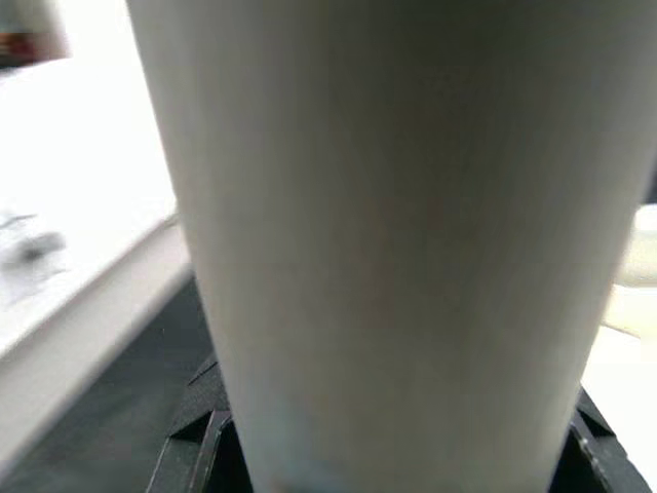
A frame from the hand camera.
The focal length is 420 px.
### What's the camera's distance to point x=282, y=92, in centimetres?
4 centimetres

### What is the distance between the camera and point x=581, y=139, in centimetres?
4 centimetres

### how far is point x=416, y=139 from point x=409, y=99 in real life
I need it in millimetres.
4 millimetres

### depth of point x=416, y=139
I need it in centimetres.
4 centimetres

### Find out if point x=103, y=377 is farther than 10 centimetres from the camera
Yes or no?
yes

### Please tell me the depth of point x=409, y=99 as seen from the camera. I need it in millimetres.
40 millimetres

